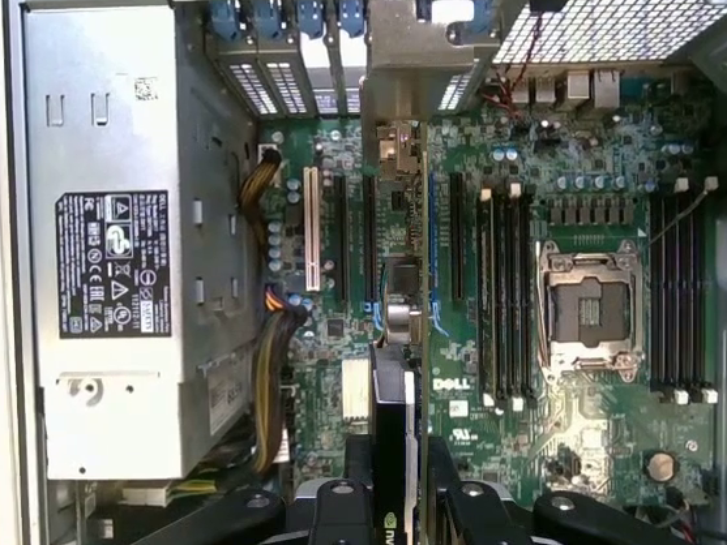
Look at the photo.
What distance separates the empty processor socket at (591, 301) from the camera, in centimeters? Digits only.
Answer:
36.8
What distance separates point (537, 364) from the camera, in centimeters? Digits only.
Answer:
36.9
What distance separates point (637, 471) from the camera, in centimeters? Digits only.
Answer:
36.8
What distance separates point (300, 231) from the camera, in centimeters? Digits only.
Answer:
36.7
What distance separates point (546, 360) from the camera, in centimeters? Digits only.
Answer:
36.5
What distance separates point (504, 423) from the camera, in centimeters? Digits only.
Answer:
36.9
